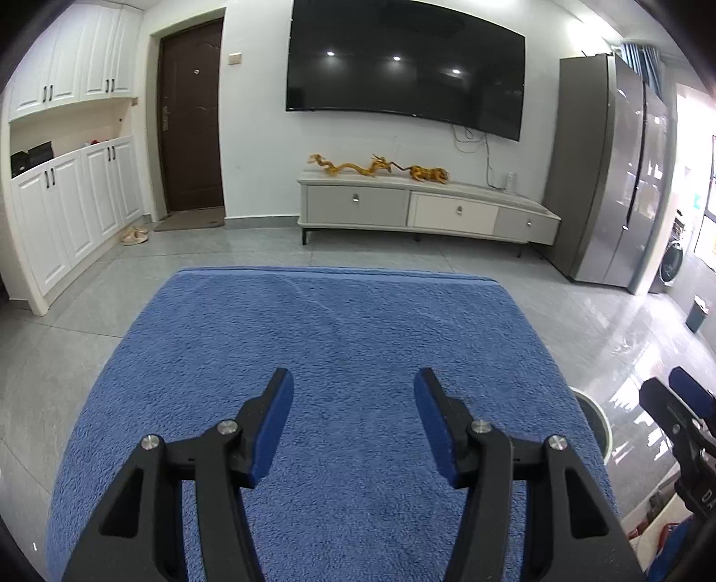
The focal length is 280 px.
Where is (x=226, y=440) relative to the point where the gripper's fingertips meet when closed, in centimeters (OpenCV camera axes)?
(-3.8, 0.6, -6.3)

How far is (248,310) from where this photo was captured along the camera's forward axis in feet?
1.17

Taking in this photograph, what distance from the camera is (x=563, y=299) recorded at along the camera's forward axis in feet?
4.42

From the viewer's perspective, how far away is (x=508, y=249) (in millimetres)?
1861

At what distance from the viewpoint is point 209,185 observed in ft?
7.05

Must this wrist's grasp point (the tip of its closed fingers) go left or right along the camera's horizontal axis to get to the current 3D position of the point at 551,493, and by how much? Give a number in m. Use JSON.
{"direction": "right", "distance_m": 0.052}

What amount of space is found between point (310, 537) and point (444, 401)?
0.538ft

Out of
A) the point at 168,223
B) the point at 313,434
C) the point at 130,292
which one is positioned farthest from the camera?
the point at 168,223

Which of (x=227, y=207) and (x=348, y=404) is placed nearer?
(x=348, y=404)

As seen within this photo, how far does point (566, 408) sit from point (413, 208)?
1472 millimetres

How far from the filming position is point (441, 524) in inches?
6.12

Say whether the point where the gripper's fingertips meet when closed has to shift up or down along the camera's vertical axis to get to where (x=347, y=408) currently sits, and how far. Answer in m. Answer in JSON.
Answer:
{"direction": "down", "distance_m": 0.067}

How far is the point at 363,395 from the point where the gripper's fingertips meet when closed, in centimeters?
14.5

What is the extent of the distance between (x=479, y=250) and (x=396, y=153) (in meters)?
0.88

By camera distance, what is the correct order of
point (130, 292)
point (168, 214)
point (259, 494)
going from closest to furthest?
point (259, 494) → point (130, 292) → point (168, 214)

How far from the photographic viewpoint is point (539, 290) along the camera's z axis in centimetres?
140.6

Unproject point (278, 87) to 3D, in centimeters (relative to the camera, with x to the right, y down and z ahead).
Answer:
(-47.5, -133.9, 127.3)

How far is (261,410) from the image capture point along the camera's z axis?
0.275ft

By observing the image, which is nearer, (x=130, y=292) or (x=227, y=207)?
(x=130, y=292)

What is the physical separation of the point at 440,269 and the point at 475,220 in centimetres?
44.9

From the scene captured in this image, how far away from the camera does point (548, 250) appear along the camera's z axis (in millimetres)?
1741

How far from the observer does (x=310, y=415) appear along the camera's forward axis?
0.793ft

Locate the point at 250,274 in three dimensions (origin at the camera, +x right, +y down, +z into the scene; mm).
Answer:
(-171, -46, 428)

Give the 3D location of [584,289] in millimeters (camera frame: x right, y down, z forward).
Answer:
(1672, -91, 1481)

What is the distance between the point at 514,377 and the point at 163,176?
3035 millimetres

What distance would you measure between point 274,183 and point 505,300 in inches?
66.12

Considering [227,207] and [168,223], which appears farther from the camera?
[168,223]
